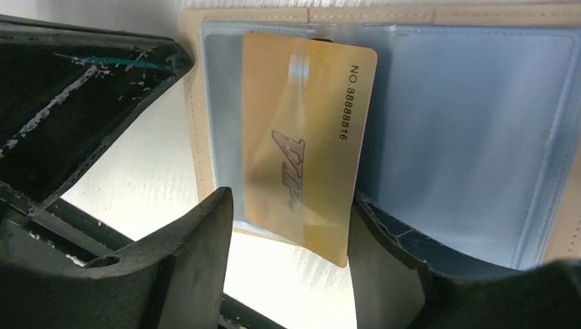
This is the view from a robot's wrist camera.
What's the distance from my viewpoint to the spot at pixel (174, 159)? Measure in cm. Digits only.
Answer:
18.2
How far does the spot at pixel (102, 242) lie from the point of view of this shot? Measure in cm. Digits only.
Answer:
22.6
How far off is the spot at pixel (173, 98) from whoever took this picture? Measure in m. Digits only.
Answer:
0.169
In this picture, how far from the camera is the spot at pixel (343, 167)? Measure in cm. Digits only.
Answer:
13.2
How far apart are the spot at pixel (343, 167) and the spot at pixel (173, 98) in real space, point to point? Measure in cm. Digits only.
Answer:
8.9
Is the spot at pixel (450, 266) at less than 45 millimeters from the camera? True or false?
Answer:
False
